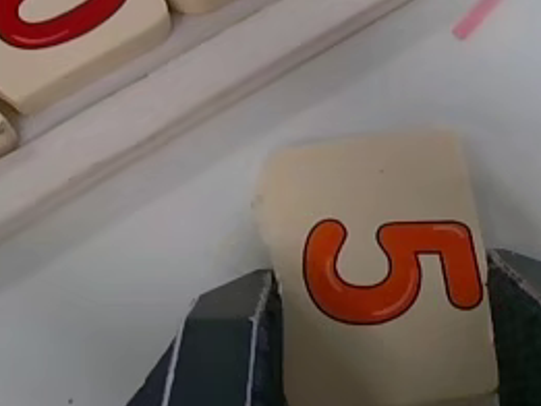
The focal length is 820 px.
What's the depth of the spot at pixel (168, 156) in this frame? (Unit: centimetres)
approx. 11.1 cm
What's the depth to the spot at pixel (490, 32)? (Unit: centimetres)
approx. 11.9 cm
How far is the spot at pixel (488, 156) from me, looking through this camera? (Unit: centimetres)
approx. 11.0 cm
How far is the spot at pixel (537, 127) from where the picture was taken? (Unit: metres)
approx. 0.112 m
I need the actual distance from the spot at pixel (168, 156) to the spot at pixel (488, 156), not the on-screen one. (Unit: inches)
approx. 1.7 in
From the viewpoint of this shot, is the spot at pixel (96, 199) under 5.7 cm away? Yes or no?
no
